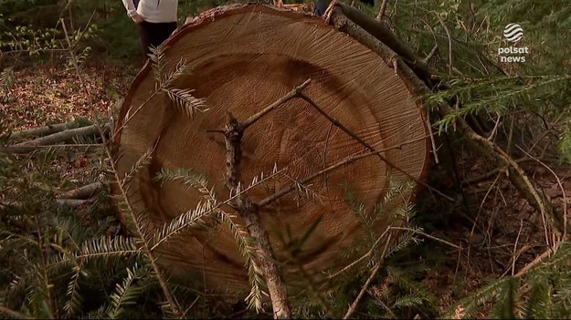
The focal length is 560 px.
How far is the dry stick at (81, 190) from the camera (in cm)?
296.1
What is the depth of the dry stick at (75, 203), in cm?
280.6
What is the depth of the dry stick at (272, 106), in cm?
219.9
